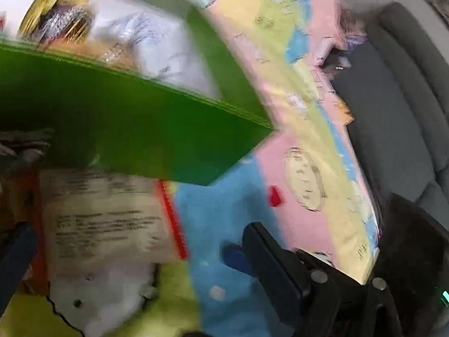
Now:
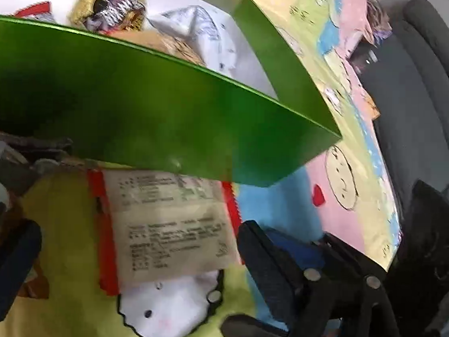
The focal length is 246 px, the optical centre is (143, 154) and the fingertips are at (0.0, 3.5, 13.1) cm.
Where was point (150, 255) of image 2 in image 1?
[75, 244]
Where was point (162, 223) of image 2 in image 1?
[88, 213]
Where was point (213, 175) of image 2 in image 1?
[151, 173]
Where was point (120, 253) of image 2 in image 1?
[48, 241]
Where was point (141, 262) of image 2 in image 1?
[67, 250]
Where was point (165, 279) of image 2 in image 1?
[94, 269]
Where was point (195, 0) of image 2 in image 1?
[145, 9]
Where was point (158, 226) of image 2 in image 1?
[84, 217]
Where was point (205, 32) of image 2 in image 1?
[147, 38]
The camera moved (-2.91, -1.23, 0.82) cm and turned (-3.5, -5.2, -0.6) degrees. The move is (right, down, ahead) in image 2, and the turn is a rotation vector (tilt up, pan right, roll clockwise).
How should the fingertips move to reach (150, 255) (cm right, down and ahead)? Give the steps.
In image 1: (75, 244)
Lens distortion: too large to triangulate
Estimated depth: about 11.9 cm
Right of the camera: about 0.4 cm
Down from the camera: about 5.2 cm
Offset = (right, down, depth) - fingertips = (0.4, 5.2, 11.9) - (0.0, 3.5, 13.1) = (0.4, 1.7, -1.2) cm
Would closing now pinch that exact spot? maybe
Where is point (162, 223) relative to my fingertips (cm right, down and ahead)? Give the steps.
In image 1: (88, 213)
Lens distortion: small
Corrected for the turn = (88, 213) rotated by (3.5, 5.2, 0.6) degrees = (111, 196)
Shift in x = 111 - 162 = -51 px
Pixels from centre = 111 - 143 = -32 px
Depth = (focal length * move right - pixels from centre * move ahead) / shift = (246 * (-2.91) - (-32) * 0.82) / (-51) = (-715.86 - (-26.24)) / (-51) = -689.62 / (-51) = 13.5 cm
Right of the camera = (x - centre x) * depth / focal length = (162 - 143) * 13.5 / 246 = 1.0 cm
Down from the camera = (y - centre y) * depth / focal length = (223 - 154) * 13.5 / 246 = 3.8 cm
Offset = (right, down, depth) - fingertips = (1.0, 3.8, 13.5) - (0.0, 3.5, 13.1) = (1.0, 0.3, 0.4) cm
Would closing now pinch that exact spot? yes
